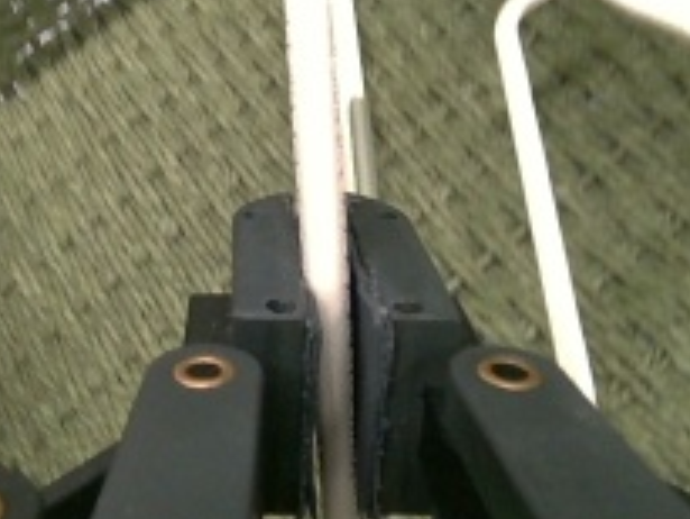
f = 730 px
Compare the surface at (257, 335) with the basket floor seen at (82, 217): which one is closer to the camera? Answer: The surface at (257, 335) is the nearer one.
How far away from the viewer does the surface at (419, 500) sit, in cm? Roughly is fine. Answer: I'd say 9 centimeters.
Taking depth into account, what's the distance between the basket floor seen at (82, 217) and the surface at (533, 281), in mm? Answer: I'd say 151 millimeters.
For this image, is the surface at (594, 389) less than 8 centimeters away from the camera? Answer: nope
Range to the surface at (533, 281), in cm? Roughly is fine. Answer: I'd say 22 centimeters.
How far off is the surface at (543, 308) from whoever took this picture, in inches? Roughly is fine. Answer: The surface at (543, 308) sits about 8 inches away.
